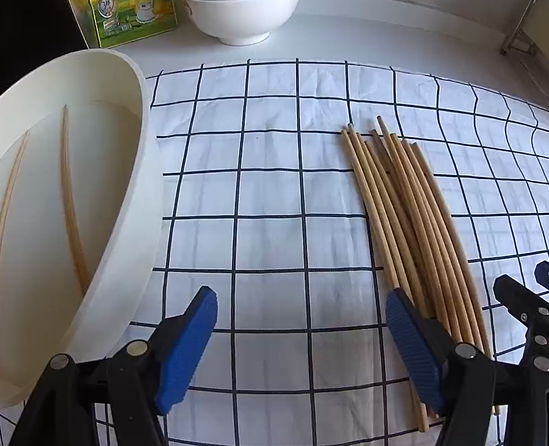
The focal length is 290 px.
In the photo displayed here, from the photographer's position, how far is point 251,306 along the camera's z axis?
179 mm

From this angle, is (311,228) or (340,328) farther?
(311,228)

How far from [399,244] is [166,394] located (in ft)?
0.569

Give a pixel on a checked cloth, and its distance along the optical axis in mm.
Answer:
(274, 192), 212 mm

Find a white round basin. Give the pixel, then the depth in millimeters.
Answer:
[132,202], 121 millimeters

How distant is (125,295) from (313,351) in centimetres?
11.4

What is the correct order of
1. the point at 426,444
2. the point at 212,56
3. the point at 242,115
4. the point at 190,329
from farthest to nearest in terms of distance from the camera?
the point at 212,56, the point at 242,115, the point at 426,444, the point at 190,329

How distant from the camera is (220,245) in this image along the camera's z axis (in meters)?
0.196

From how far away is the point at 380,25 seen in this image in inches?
13.03

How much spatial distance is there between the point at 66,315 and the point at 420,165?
0.295 m

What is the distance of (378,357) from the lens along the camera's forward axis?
0.163 metres

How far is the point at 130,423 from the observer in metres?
0.049

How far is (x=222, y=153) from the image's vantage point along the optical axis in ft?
0.748

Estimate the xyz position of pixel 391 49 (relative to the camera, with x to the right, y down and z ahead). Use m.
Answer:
(0.148, -0.226, 0.306)

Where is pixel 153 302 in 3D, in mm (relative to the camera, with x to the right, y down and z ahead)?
(-83, 54, 180)

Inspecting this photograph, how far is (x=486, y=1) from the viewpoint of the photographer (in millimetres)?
261

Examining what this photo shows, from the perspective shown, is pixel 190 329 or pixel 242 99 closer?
pixel 190 329

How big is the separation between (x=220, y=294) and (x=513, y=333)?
0.744 feet

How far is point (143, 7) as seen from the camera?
0.286m
